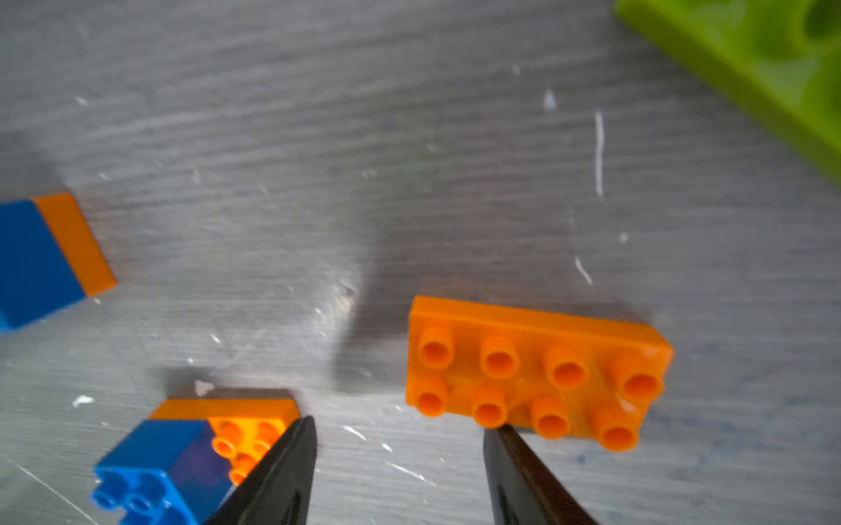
1. If the orange eight-stud lego brick at pixel (556, 374) slid into the blue brick at pixel (162, 473), which way would the blue brick at pixel (162, 473) get knocked from the camera's view, right or left?
Left.
2. Going to the blue brick at pixel (162, 473) after the orange eight-stud lego brick at pixel (556, 374), would the gripper head left or right?
Left.
